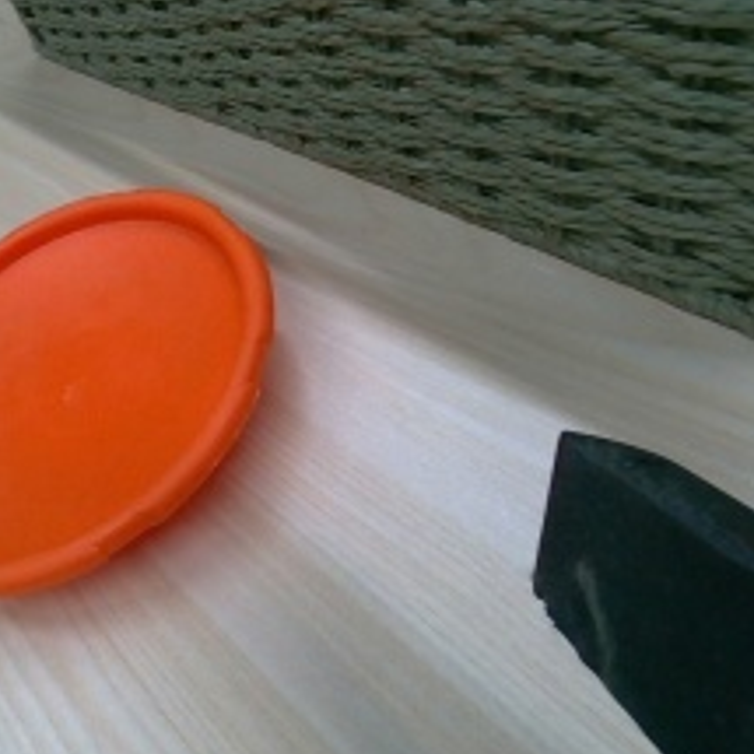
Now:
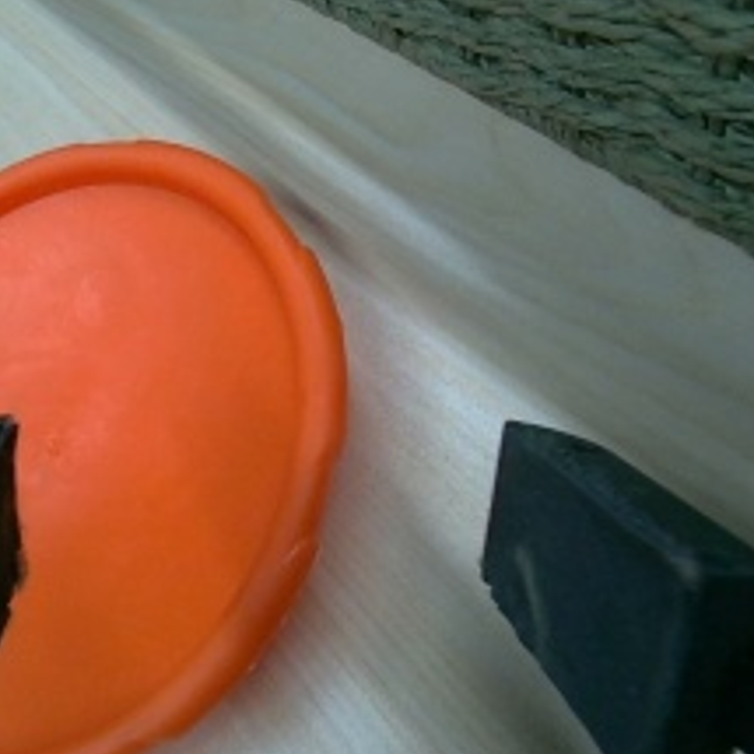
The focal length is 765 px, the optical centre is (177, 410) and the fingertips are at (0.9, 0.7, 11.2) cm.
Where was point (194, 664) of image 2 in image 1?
[170, 472]
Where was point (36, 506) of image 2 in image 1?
[53, 432]
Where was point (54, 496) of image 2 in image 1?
[66, 424]
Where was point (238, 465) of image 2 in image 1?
[207, 376]
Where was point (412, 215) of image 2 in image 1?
[318, 239]
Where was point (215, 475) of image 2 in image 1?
[190, 386]
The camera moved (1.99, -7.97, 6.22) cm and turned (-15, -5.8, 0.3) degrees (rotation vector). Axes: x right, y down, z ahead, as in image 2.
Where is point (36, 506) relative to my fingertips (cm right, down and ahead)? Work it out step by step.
Same point in image 1: (53, 432)
Lens distortion: small
Without the rotation = (53, 432) rotated by (15, 5.8, -0.3) degrees = (129, 230)
Disparity in y = 230 - 506 = -276 px
Pixels from centre = 230 - 410 = -180 px
Depth = (focal length × move down - pixels from centre × move ahead) / disparity = (765 × (-7.97) - (-180) × 6.22) / (-276) = (-6097.05 - (-1119.6)) / (-276) = -4977.45 / (-276) = 18.0 cm
Right of the camera = (x - centre x) × depth / focal length = (36 - 177) × 18.0 / 765 = -3.3 cm
Down from the camera = (y - centre y) × depth / focal length = (506 - 410) × 18.0 / 765 = 2.3 cm
From the fingertips = (right, down, depth) - fingertips = (-3.3, 2.3, 18.0) - (0.9, 0.7, 11.2) = (-4.2, 1.6, 6.8) cm
If I closed now, would that point be between the fingertips? no
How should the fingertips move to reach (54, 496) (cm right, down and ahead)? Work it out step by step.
Same point in image 1: (66, 424)
Lens distortion: small
Without the rotation = (66, 424) rotated by (15, 5.8, -0.3) degrees = (142, 221)
Disparity in y = 221 - 496 = -275 px
Pixels from centre = 221 - 410 = -189 px
Depth = (focal length × move down - pixels from centre × move ahead) / disparity = (765 × (-7.97) - (-189) × 6.22) / (-275) = (-6097.05 - (-1175.58)) / (-275) = -4921.47 / (-275) = 17.9 cm
Right of the camera = (x - centre x) × depth / focal length = (54 - 177) × 17.9 / 765 = -2.9 cm
Down from the camera = (y - centre y) × depth / focal length = (496 - 410) × 17.9 / 765 = 2.0 cm
From the fingertips = (right, down, depth) - fingertips = (-2.9, 2.0, 17.9) - (0.9, 0.7, 11.2) = (-3.8, 1.3, 6.7) cm
If I closed now, would that point be between the fingertips? no
